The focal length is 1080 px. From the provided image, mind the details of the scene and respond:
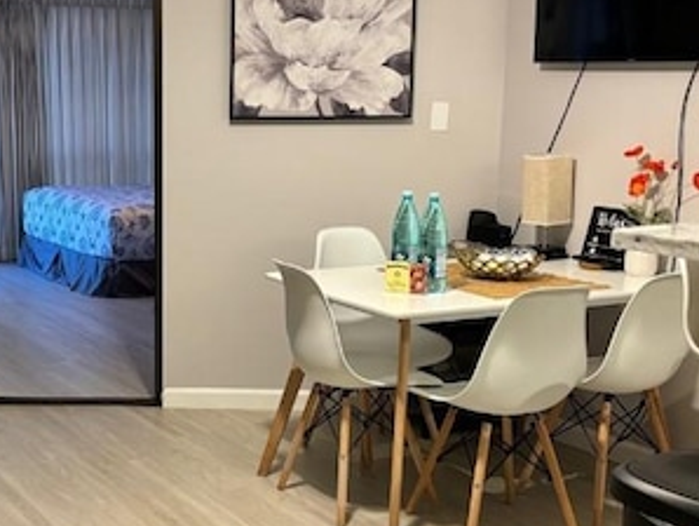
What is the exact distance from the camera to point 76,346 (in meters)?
5.55

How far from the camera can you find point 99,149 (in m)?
8.24

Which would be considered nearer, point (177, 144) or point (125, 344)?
point (177, 144)

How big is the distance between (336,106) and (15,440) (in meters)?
1.85

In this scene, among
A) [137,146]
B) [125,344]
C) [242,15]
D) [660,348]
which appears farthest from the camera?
[137,146]

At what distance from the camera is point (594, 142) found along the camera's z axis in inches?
165

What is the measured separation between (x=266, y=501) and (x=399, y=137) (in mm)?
1662

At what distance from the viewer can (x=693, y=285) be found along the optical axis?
3.89 meters

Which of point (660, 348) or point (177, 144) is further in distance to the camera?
point (177, 144)

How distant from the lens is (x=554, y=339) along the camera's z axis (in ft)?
10.4

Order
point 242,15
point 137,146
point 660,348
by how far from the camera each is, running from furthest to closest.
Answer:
point 137,146
point 242,15
point 660,348

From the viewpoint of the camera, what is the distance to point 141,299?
6.71 meters

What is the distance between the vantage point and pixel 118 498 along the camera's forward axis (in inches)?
140

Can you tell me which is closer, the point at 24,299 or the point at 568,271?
the point at 568,271

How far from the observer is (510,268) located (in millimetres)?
3635

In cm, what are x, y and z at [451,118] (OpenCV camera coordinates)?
(40, -58, 453)

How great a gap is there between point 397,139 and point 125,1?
432 cm

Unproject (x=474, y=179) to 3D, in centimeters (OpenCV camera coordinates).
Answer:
(51, -34, 460)

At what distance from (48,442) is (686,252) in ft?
9.01

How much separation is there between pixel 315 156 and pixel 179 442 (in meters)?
1.29

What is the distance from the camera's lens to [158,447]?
161 inches

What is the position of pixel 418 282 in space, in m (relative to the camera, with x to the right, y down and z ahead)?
(0.21, 0.06, 3.42)

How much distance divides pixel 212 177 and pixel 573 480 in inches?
71.6
